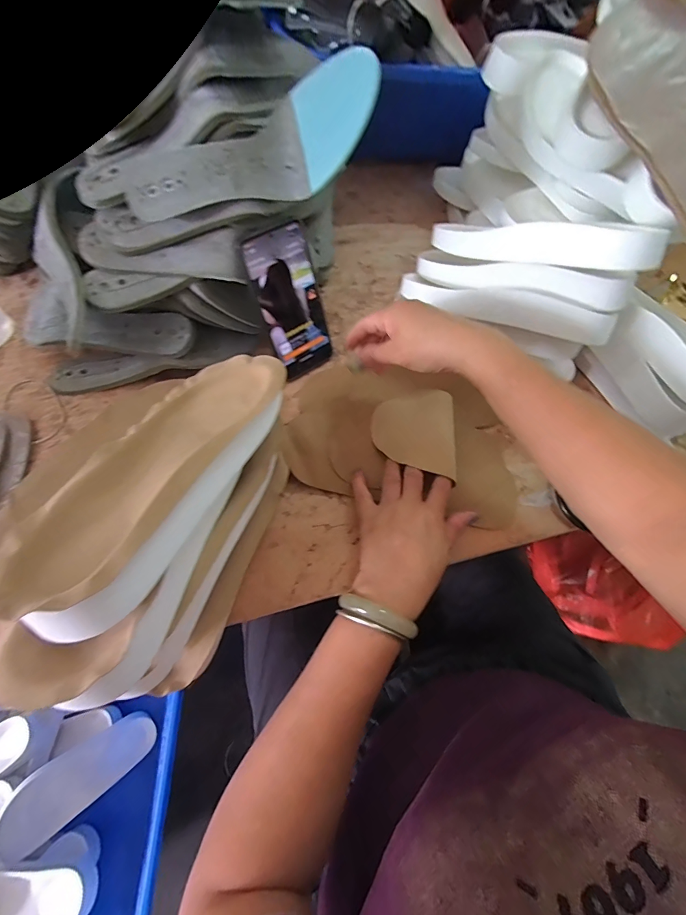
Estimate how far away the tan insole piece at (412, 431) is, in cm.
42.8
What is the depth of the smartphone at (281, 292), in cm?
43.2
